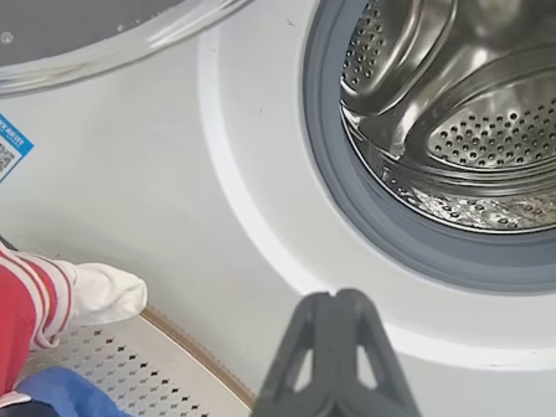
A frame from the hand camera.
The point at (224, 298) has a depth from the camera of 0.587 meters.
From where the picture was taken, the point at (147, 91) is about 0.501 meters away.
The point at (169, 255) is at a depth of 0.577 meters.
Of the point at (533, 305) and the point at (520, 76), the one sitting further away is the point at (520, 76).
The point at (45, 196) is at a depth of 0.582 meters.
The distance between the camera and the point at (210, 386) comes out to 0.565 meters.
